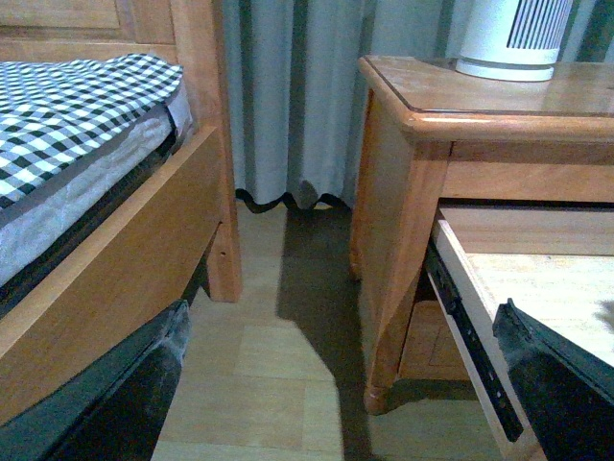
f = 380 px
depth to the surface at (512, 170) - 0.384 m.
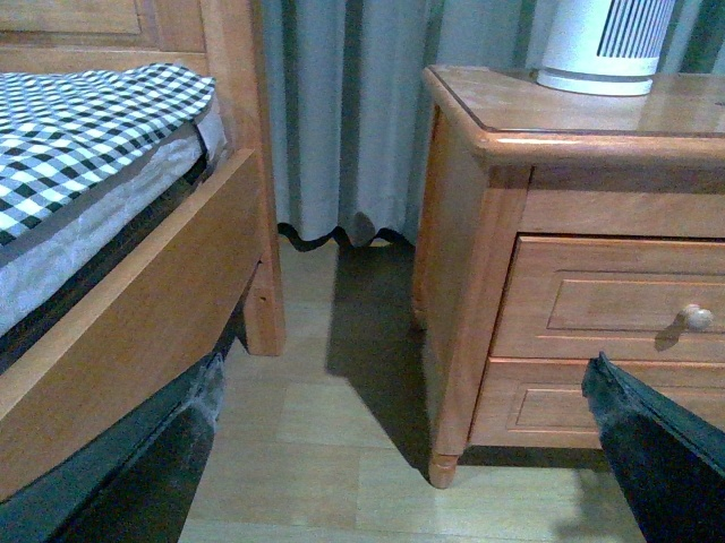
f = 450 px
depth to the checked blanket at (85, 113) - 0.378 m.
